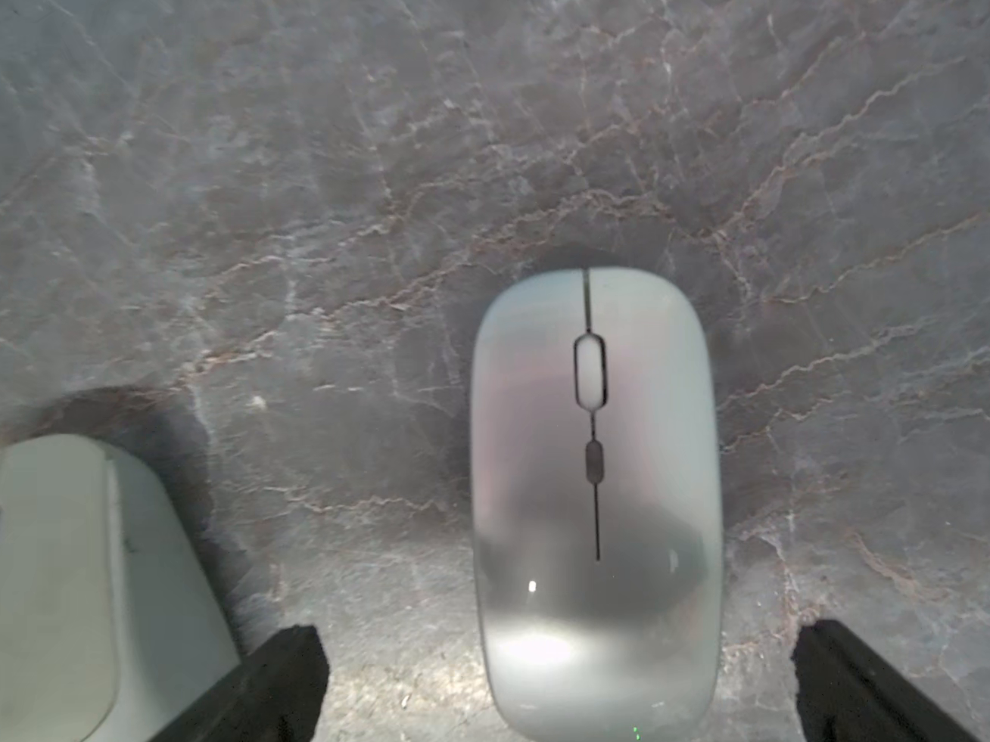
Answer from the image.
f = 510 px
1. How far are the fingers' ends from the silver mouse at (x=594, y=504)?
31 millimeters
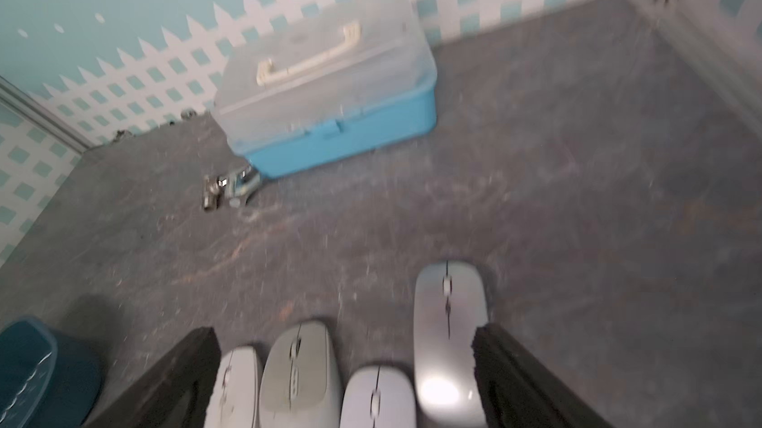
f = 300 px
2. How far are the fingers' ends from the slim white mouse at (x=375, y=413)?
175 millimeters
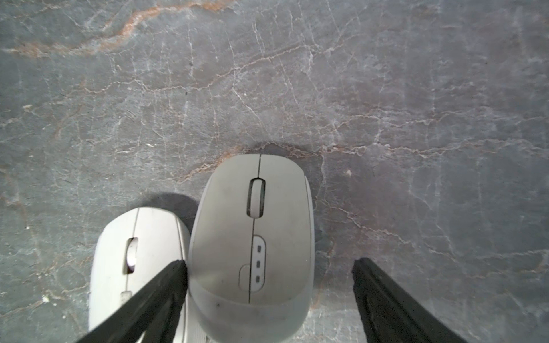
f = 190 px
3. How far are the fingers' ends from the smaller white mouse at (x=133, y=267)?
75 millimeters
